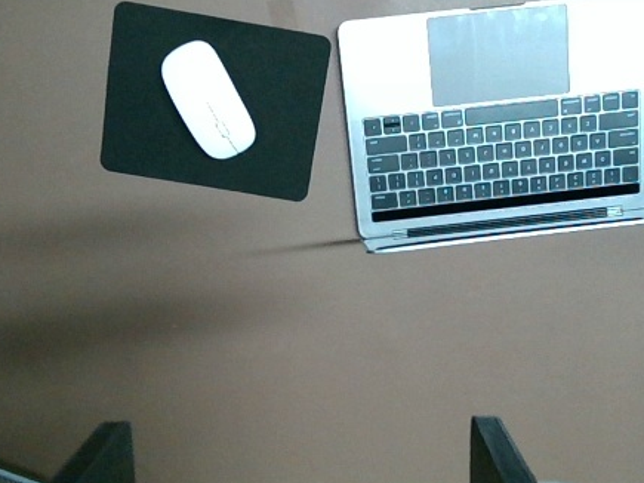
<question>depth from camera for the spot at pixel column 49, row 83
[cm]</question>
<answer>55.1 centimetres from the camera.</answer>
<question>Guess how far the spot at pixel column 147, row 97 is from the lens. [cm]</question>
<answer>Its depth is about 55.2 centimetres.</answer>
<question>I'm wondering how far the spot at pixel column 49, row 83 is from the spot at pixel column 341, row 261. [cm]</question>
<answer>Roughly 33.3 centimetres.</answer>
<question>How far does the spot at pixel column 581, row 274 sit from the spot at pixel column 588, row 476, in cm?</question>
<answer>Around 23.9 centimetres, point to point.</answer>
